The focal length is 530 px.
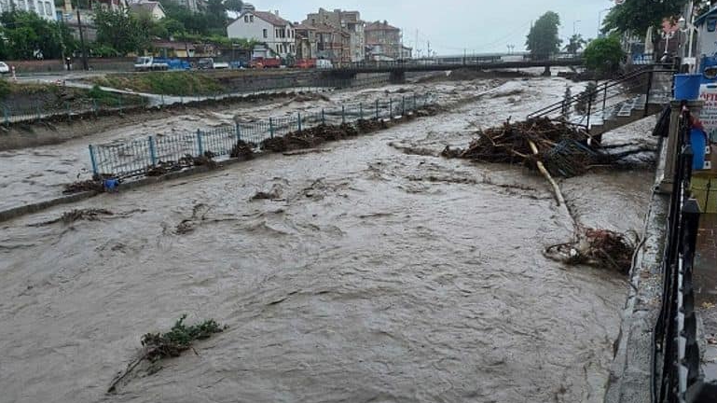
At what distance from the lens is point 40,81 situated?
36.7 meters

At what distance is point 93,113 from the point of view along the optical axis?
32375 millimetres

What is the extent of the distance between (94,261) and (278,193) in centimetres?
604

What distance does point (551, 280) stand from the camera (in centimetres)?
941

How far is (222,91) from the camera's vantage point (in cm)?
5152

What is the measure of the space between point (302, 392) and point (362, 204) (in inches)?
339

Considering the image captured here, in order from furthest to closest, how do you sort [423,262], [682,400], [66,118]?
[66,118], [423,262], [682,400]

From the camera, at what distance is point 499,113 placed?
37.4 m

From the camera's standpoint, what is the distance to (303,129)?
28.3m

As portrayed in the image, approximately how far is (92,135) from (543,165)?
995 inches

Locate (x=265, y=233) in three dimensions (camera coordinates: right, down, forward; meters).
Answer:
(-2.23, 0.77, 12.68)

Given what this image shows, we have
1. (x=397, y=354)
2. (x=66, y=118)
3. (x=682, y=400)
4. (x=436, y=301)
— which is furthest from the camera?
(x=66, y=118)

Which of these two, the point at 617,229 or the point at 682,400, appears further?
the point at 617,229

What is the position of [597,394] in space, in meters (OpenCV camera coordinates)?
(2.84, 2.29, 6.35)

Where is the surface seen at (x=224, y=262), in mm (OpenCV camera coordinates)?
(-2768, 1258, 10950)

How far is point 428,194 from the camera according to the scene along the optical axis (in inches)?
617

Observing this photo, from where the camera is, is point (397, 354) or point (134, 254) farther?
point (134, 254)

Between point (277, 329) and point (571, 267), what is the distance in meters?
5.52

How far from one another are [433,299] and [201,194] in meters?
10.1

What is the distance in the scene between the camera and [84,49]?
54.7 meters

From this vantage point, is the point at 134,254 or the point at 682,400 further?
the point at 134,254

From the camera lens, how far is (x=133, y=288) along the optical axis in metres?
9.92

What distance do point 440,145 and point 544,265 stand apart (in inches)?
550
